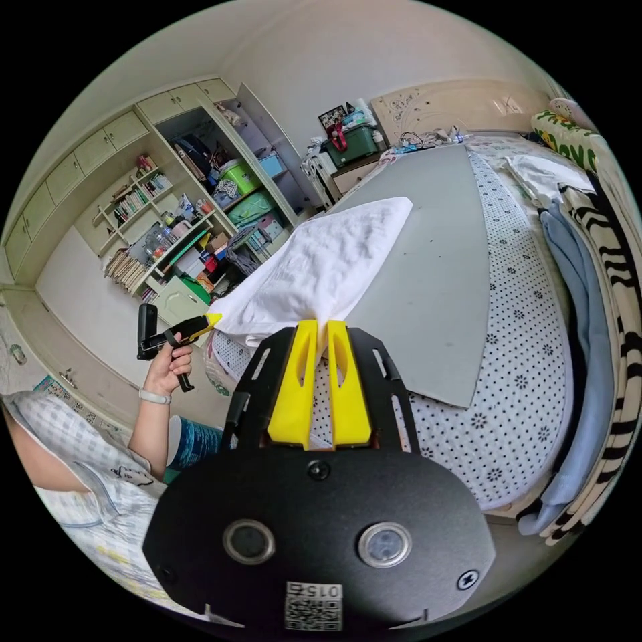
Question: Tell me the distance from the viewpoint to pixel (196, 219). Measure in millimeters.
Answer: Roughly 1723 millimeters from the viewpoint.

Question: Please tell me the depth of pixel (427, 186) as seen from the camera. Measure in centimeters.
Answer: Close to 43.8 centimeters.

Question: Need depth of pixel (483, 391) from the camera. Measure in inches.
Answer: Roughly 5.0 inches from the viewpoint.

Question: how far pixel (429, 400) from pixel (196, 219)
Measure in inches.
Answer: I get 102.2 inches.

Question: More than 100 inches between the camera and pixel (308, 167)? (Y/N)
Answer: N

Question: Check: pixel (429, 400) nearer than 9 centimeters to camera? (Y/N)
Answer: N

